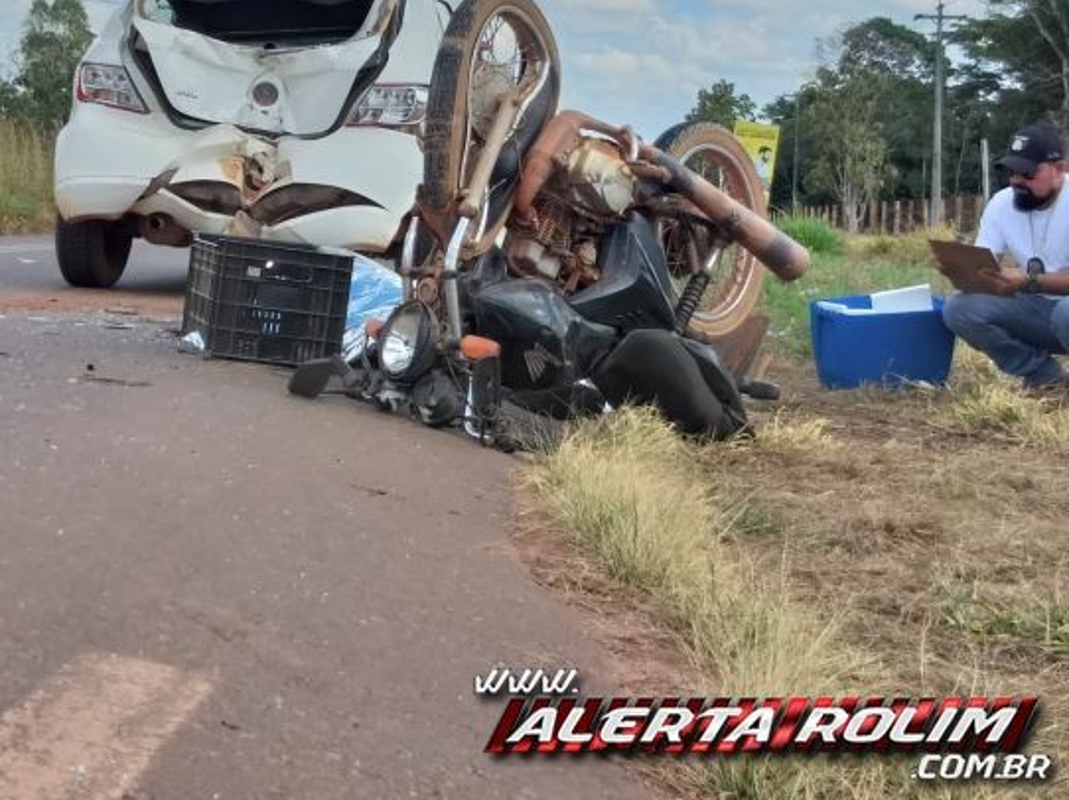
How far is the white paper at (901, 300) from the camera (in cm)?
831.2
